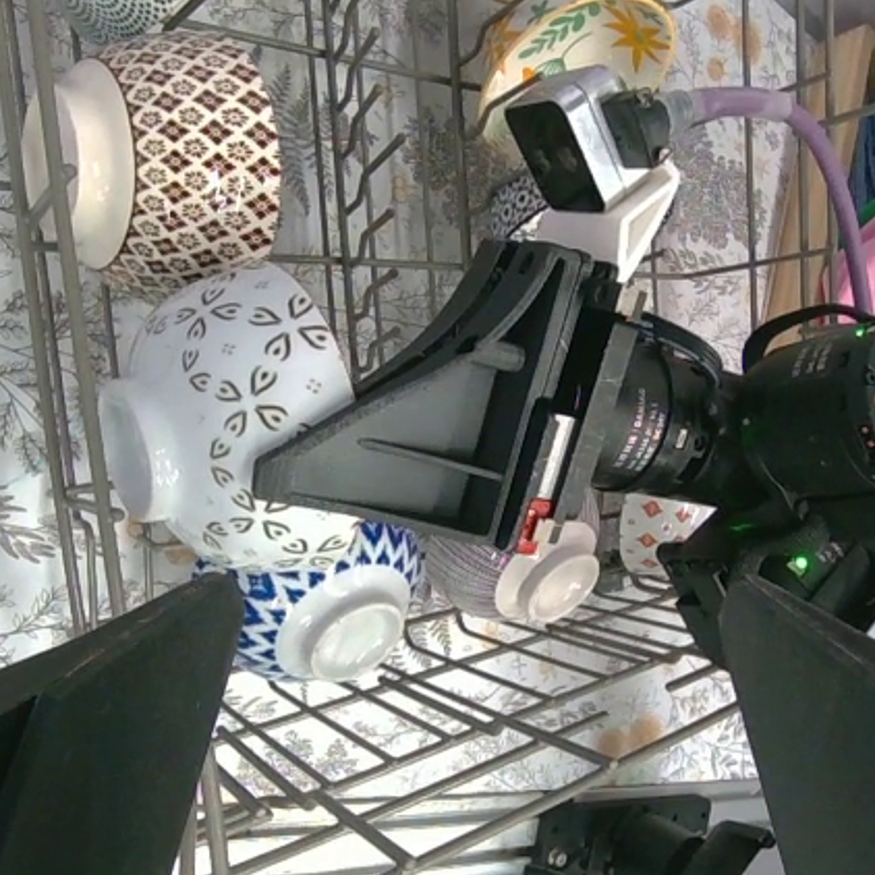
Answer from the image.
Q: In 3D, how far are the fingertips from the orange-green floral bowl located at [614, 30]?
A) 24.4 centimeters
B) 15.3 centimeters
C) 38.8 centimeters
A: C
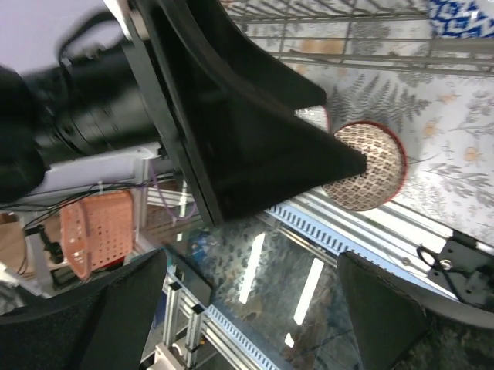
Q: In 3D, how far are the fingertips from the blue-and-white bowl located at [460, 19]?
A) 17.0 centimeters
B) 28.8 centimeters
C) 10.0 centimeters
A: B
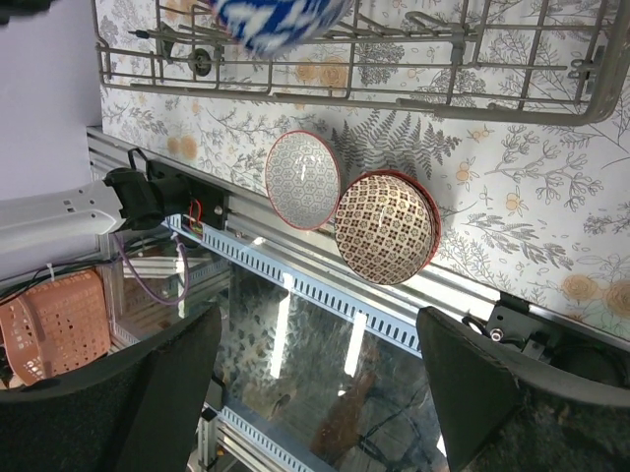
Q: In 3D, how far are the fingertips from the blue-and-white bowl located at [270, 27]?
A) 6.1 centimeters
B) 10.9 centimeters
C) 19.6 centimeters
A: B
